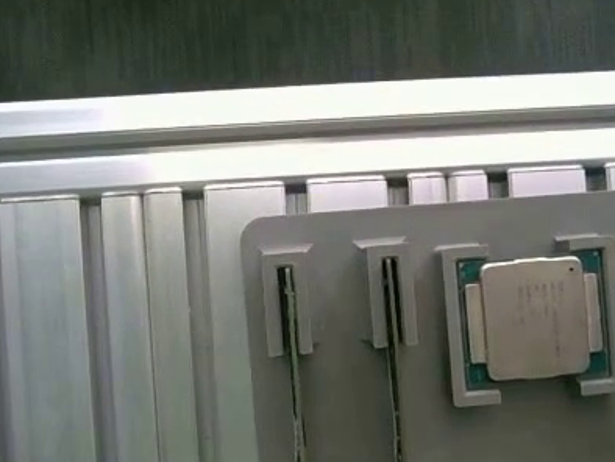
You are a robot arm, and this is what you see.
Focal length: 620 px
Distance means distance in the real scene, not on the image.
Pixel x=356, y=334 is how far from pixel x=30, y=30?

Around 106.6 cm

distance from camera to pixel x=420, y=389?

Around 22.8 cm

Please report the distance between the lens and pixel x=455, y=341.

Around 22.0 cm

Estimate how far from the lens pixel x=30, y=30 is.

Around 108.9 cm

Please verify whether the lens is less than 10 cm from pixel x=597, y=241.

No

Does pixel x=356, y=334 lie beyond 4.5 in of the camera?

Yes

